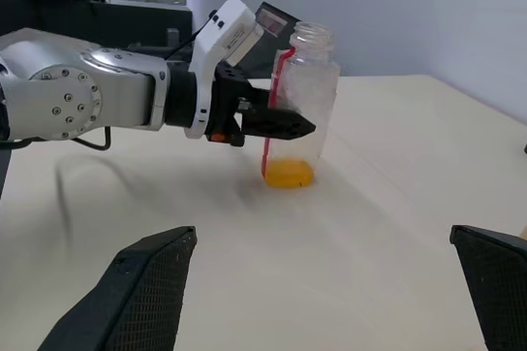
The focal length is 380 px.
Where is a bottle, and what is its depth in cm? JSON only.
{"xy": [304, 79], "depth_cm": 34.0}
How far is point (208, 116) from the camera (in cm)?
31.9
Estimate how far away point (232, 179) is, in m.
0.403
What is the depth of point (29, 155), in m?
0.393
